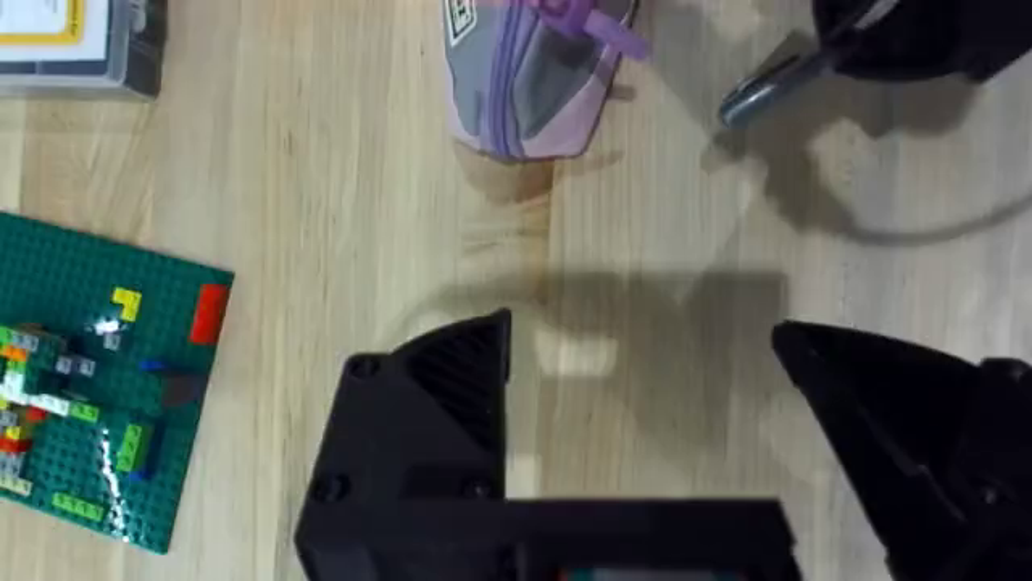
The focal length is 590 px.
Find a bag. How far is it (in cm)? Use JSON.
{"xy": [532, 49], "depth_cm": 22.9}
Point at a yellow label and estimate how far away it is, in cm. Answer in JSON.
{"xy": [49, 25], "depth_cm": 31.1}
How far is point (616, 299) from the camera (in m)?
0.295
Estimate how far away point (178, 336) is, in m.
0.328
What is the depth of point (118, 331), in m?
0.334
